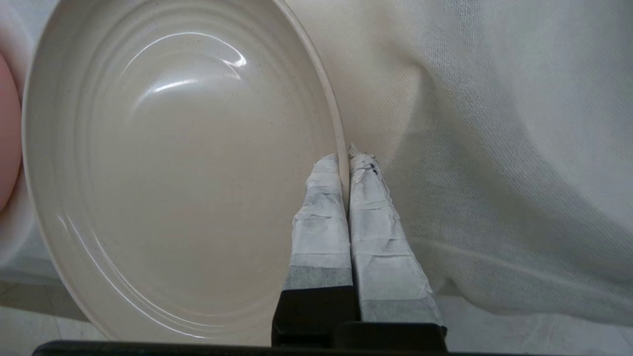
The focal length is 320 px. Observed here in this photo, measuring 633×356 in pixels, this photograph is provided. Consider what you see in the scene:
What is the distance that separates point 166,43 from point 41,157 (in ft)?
0.319

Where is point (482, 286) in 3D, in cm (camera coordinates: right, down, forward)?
(8.1, 5.3, 15.8)

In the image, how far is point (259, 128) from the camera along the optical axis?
0.160 m

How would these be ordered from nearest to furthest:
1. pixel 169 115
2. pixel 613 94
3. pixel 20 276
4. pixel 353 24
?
pixel 613 94 < pixel 353 24 < pixel 169 115 < pixel 20 276

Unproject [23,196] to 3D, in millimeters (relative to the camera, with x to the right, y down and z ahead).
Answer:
(-225, 13, 241)

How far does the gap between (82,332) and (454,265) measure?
4.170 feet

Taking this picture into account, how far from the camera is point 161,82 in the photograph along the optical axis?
0.565ft

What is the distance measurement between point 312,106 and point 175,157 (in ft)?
0.273

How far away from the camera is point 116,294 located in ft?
0.595

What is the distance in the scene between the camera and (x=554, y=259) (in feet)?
0.459

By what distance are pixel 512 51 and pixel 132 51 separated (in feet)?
0.612

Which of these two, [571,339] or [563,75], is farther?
[571,339]

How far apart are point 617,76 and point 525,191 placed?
0.051m

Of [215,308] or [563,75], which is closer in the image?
[563,75]

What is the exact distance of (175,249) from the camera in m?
0.181

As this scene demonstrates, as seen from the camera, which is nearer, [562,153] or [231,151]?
[562,153]

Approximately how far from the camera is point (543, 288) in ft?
0.486

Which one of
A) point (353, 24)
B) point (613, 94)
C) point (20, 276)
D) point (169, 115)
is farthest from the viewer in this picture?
point (20, 276)

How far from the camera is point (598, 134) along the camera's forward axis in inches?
4.70

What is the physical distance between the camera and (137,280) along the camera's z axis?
185mm

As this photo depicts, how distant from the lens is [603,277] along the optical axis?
0.438ft

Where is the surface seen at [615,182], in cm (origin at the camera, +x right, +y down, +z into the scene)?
(11.1, 0.1, 11.8)

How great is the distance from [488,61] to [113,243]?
21.7cm
